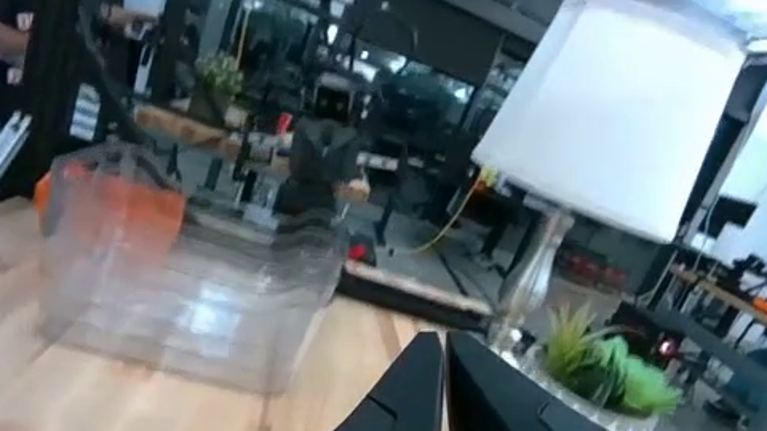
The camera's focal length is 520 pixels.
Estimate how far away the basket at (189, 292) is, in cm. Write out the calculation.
Physical size ≈ 23.4 cm
Edges: (43, 229), (324, 307)
Size in pixels = √((324 − 43)² + (307 − 229)²) = 292 px
Depth = focal length × physical size / size in pixels = 520 × 23.4 / 292 = 41.7 cm
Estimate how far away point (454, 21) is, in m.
4.56
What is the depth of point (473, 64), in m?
4.68
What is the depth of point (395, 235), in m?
4.84
